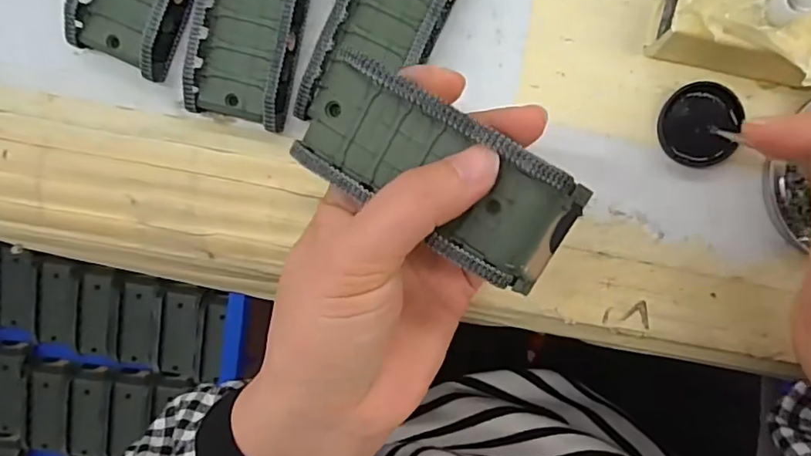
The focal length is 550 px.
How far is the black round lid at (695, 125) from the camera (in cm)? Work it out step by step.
Endpoints: (700, 81), (700, 169)
Physical size ≈ 3.9 cm
Apparent size = 169 - 81 = 88 px
Depth = focal length · physical size / apparent size = 550 · 3.9 / 88 = 24.4 cm
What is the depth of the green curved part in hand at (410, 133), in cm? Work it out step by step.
Endpoints: (319, 86), (565, 239)
Physical size ≈ 9.8 cm
Apparent size = √((565 - 319)² + (239 - 86)²) = 290 px
Depth = focal length · physical size / apparent size = 550 · 9.8 / 290 = 18.6 cm
